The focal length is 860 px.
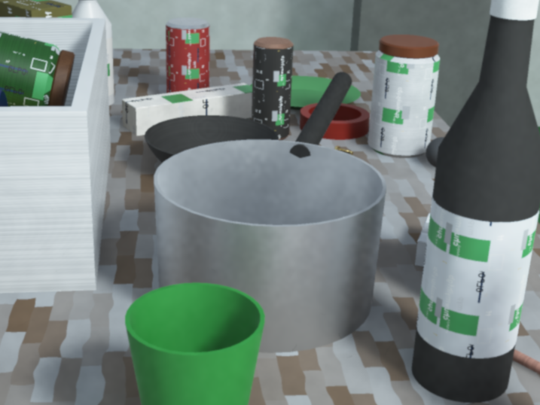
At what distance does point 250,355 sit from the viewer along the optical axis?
1.794 ft

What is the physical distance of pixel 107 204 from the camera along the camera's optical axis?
0.966 metres

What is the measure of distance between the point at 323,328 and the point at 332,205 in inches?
6.42

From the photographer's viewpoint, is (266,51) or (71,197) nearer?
(71,197)

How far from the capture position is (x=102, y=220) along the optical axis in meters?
0.921

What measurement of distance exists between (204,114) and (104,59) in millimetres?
236

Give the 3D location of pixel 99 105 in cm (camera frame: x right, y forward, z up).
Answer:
(-17.9, 90.8, 10.2)

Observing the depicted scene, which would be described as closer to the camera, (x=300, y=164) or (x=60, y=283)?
(x=60, y=283)

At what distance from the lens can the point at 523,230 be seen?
1.970ft

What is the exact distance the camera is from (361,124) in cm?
120.3

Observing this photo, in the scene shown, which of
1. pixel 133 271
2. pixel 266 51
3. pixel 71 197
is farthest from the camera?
pixel 266 51

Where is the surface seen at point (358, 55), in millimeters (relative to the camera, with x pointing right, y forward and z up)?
(169, 1658, 282)

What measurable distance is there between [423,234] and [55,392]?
0.395m

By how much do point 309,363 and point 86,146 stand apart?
0.260 meters

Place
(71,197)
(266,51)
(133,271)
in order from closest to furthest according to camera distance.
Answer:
(71,197), (133,271), (266,51)

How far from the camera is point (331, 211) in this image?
2.751ft

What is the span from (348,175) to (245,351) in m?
0.311

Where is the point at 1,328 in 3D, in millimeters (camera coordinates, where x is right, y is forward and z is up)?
(-225, 723, -106)

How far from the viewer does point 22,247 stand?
2.501 feet

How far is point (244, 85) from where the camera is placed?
1288 mm

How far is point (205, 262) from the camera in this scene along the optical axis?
0.684m

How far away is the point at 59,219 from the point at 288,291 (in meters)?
0.220
